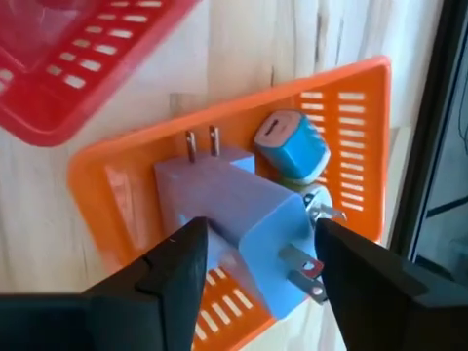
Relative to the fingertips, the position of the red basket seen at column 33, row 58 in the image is higher.
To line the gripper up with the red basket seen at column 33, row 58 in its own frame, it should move 0.088 metres left and 0.056 metres up.
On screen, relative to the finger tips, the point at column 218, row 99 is higher.
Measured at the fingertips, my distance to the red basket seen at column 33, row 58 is 0.109 metres.
